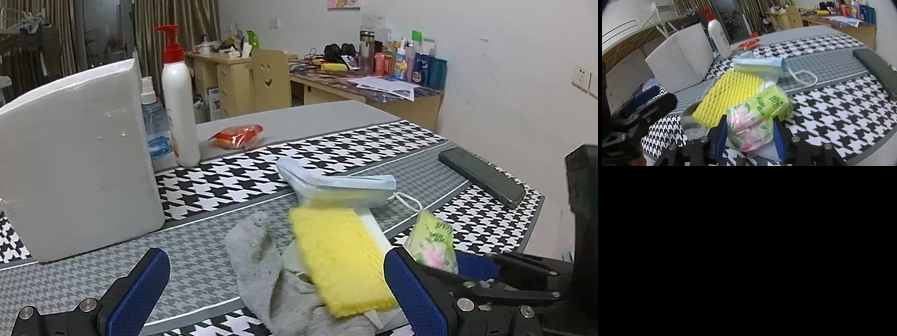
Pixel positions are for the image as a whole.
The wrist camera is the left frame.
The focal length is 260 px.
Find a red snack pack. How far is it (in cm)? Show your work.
Position in the image: (239, 136)
Edges: (211, 141), (258, 136)
Span in pixels = sqrt((258 - 211)**2 + (141 - 136)**2) = 47 px
True span ~ 7.7 cm
Depth = focal length * true span / span in pixels = 260 * 7.7 / 47 = 42.6 cm
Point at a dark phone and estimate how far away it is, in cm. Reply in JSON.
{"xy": [480, 175], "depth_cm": 30.2}
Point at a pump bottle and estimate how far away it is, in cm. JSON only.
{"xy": [179, 104], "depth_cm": 30.8}
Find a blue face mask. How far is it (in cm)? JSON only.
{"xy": [340, 186], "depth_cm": 22.7}
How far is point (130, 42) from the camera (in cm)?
290.8
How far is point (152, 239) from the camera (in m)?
0.232
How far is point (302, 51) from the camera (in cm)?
183.2
